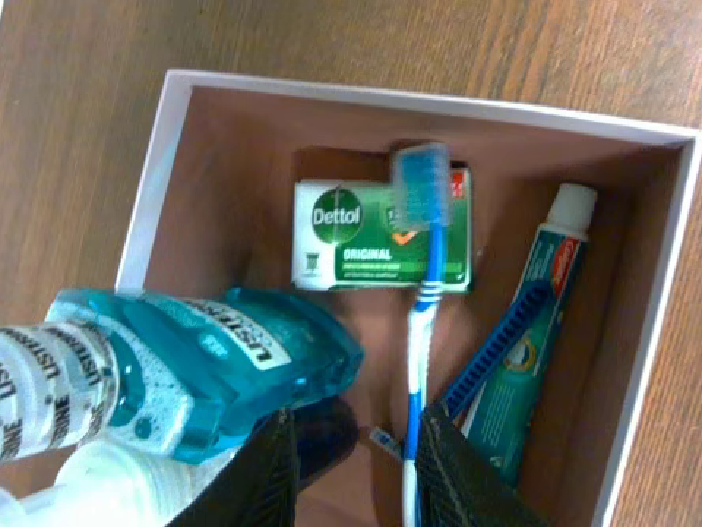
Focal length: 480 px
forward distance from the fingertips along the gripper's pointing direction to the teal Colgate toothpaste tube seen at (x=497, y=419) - 91 millimetres.
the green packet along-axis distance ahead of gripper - 135 millimetres.
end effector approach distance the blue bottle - 36 millimetres.
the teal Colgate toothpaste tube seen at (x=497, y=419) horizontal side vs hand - Right.
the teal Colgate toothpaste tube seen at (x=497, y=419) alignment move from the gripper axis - 62 millimetres right, then 85 millimetres down.
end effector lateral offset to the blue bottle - 58 millimetres left.
